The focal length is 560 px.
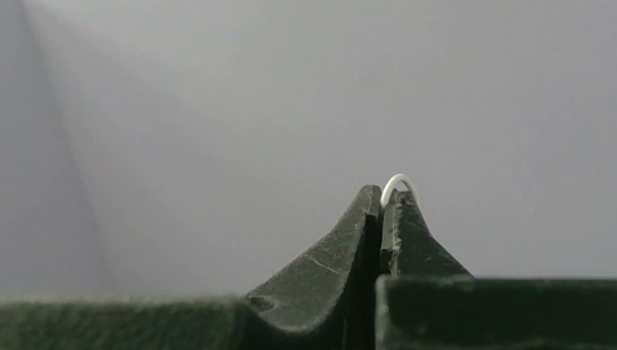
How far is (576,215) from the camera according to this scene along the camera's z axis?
69.0 centimetres

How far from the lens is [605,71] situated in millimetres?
609

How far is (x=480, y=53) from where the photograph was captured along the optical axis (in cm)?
67.2

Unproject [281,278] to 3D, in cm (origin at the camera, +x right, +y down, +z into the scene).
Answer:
(-0.4, 1.6, 9.1)

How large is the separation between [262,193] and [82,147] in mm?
357

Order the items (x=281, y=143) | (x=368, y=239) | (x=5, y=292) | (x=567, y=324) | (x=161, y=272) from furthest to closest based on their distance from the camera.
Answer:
(x=161, y=272)
(x=5, y=292)
(x=281, y=143)
(x=368, y=239)
(x=567, y=324)

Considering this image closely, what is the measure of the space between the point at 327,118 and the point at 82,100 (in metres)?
0.453

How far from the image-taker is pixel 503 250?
755mm

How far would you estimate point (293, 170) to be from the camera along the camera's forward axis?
34.17 inches

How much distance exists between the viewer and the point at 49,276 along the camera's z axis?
3.469 feet

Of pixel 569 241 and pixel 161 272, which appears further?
pixel 161 272

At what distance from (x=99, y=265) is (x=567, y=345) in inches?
46.86

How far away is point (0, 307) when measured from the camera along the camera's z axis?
0.127 ft

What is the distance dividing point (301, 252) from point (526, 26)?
1.609 ft

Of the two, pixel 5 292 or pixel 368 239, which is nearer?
pixel 368 239

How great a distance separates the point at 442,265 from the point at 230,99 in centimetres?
80.6

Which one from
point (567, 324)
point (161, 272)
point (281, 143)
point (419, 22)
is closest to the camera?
point (567, 324)

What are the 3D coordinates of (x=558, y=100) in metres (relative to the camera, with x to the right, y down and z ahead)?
(0.307, -0.091, 0.649)

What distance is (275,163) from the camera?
0.879 metres

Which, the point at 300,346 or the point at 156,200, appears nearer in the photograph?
the point at 300,346

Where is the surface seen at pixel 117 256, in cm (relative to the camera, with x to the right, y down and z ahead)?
(-33.7, 14.4, 110.8)

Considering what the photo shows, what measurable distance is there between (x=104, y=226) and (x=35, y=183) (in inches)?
5.26

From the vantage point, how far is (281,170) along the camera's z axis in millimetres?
878
